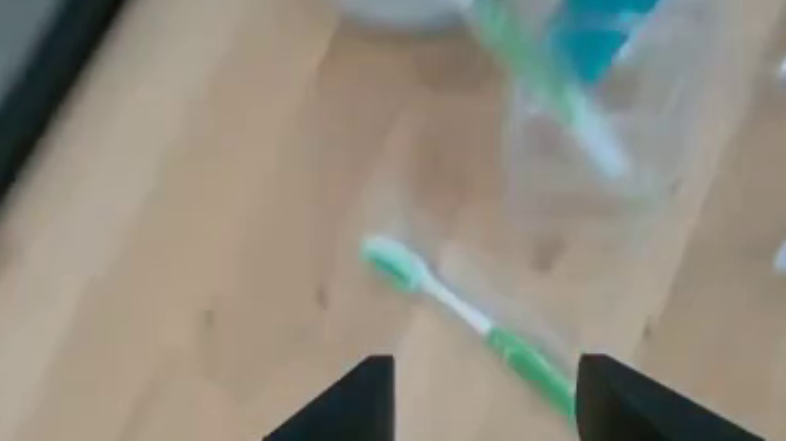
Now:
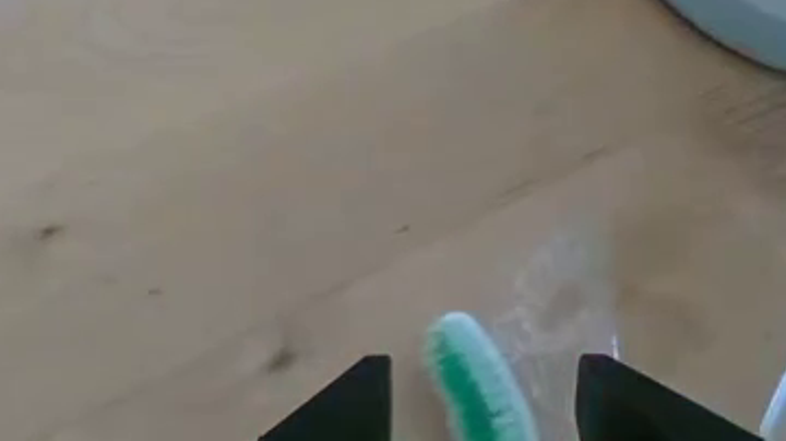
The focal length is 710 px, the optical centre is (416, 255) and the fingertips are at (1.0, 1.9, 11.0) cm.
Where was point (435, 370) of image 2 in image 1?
[373, 264]
